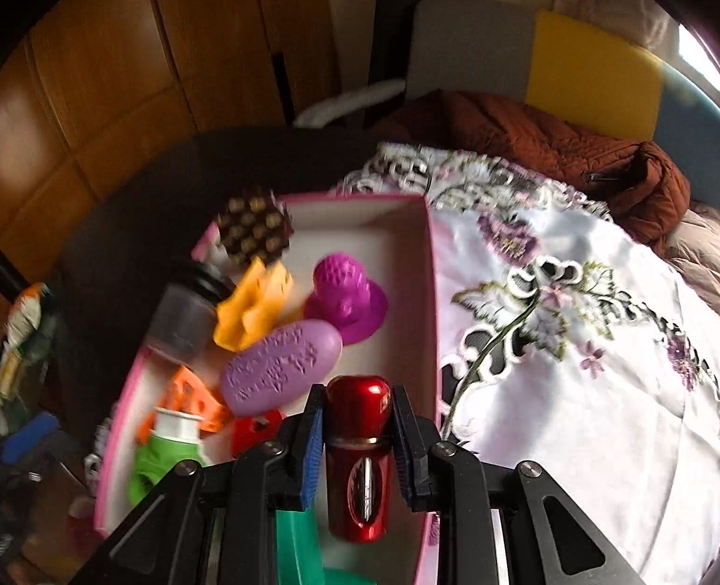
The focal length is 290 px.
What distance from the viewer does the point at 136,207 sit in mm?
381

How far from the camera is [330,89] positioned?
1.102 metres

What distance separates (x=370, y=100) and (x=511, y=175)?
580mm

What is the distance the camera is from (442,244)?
22.4cm

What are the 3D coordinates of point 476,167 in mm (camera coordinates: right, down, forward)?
(129, -142, 282)

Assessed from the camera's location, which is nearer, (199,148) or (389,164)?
(389,164)

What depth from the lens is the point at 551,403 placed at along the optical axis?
0.459 feet

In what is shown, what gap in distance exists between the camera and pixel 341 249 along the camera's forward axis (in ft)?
0.762

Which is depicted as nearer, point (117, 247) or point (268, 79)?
point (117, 247)

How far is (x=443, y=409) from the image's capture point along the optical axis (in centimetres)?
14.7

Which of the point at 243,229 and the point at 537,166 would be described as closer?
the point at 243,229

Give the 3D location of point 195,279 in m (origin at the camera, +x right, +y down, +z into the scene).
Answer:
(-0.106, -0.011, 0.165)

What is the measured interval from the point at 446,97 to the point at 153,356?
0.758m

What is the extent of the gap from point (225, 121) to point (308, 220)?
2.914 feet

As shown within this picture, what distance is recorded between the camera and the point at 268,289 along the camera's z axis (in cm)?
18.1

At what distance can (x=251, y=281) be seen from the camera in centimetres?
18.7

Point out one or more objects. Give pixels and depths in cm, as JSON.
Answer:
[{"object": "red canister", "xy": [358, 454], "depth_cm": 9.1}]

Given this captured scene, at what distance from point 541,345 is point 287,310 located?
18.0 cm
